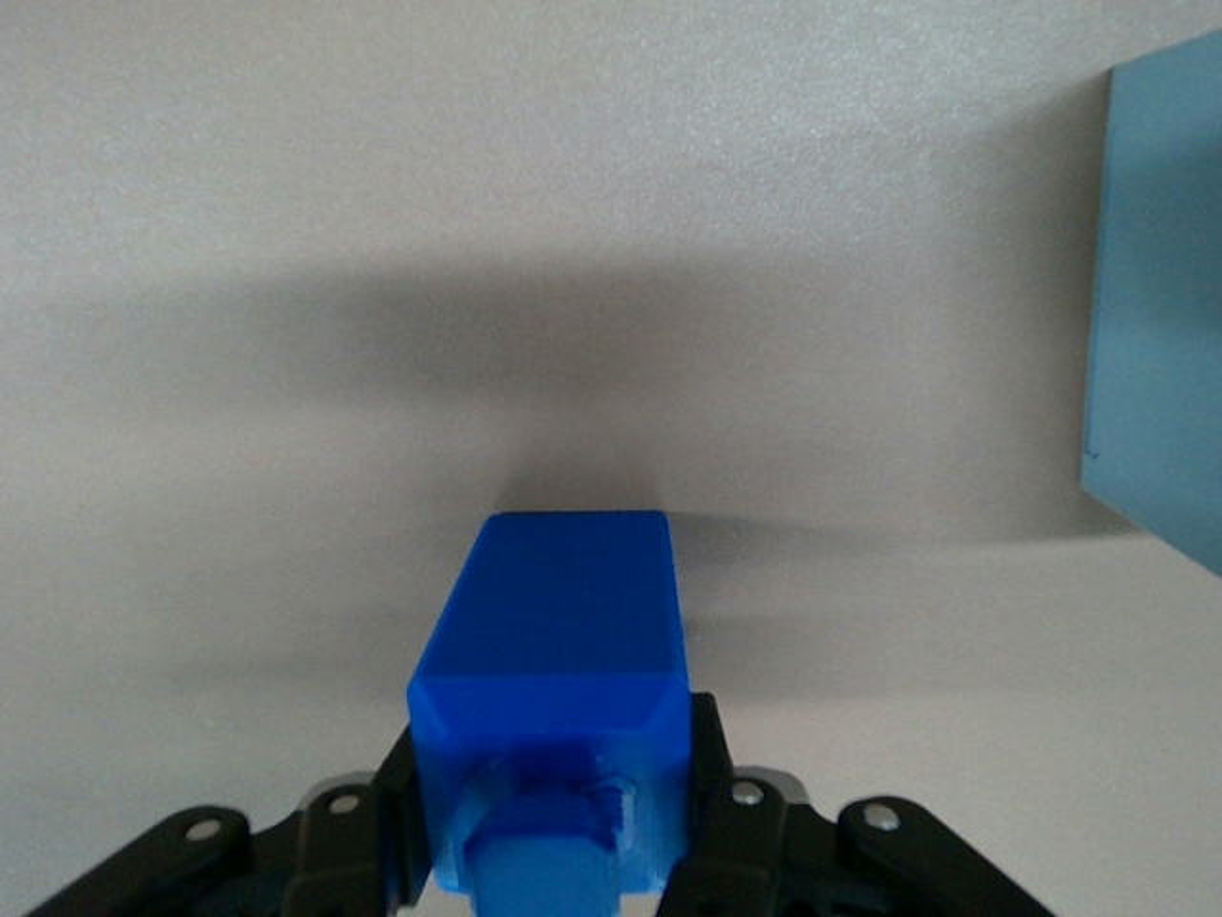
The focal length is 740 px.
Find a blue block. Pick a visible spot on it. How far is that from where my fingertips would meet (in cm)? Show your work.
Where the fingertips would meet: pixel (573, 712), depth ≈ 15.5 cm
Blue block: pixel (1152, 444), depth ≈ 14.0 cm
Forward = object depth - fingertip depth = 14.0 - 15.5 = -1.5 cm
Right of the fingertips ≈ 11.2 cm
Down from the fingertips ≈ -5.6 cm
Distance = √(forward² + right² + down²) = √((-1.5)² + 11.2² + (-5.6)²) = 12.6 cm
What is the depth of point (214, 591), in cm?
19.4
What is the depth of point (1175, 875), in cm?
20.7
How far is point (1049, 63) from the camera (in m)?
0.146
